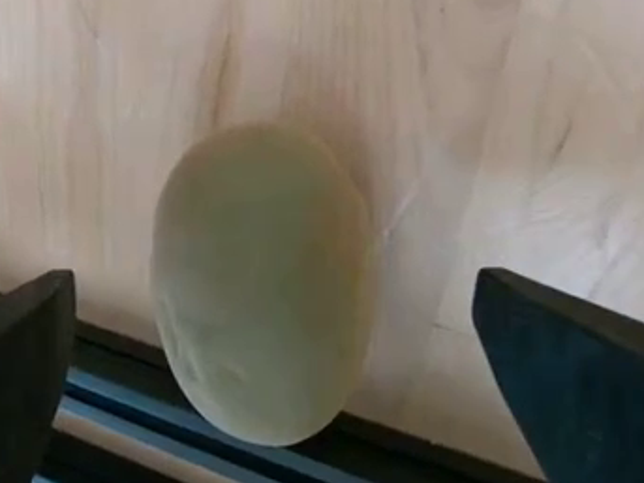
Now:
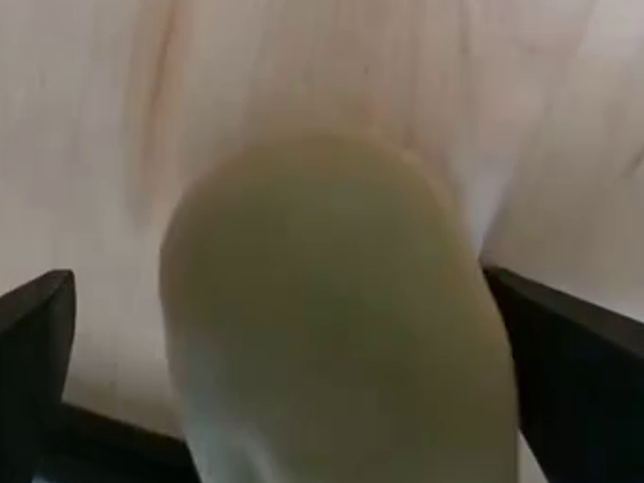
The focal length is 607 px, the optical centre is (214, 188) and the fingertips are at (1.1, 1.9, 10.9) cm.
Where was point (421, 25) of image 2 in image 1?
[391, 55]
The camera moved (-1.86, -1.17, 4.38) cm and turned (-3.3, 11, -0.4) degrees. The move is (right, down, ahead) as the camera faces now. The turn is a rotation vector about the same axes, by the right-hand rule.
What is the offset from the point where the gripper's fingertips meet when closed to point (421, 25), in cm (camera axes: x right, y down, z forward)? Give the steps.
In image 1: (391, 55)
Lens distortion: small
With the camera's turn undone = (391, 55) rotated by (3.3, -11, 0.4) degrees = (272, 24)
Disparity in x = 272 - 421 = -149 px
Pixels from centre = 272 - 214 = 58 px
Depth = (focal length * move right - pixels from centre * move ahead) / disparity = (607 * (-1.86) - 58 * 4.38) / (-149) = (-1129.02 - 254.04) / (-149) = -1383.06 / (-149) = 9.3 cm
Right of the camera = (x - centre x) * depth / focal length = (421 - 214) * 9.3 / 607 = 3.2 cm
Down from the camera = (y - centre y) * depth / focal length = (25 - 188) * 9.3 / 607 = -2.5 cm
Offset = (right, down, depth) - fingertips = (3.2, -2.5, 9.3) - (1.1, 1.9, 10.9) = (2.1, -4.4, -1.6) cm
Between the fingers? no
